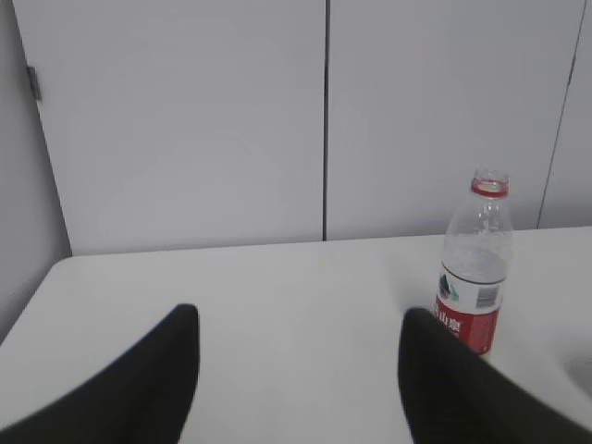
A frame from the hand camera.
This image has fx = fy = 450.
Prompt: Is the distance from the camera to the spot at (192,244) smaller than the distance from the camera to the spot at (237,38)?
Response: no

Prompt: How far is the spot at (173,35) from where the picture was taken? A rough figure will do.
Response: 597 millimeters

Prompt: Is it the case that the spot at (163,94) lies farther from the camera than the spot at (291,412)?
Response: yes

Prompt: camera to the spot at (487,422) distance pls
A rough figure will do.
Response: 72 millimeters

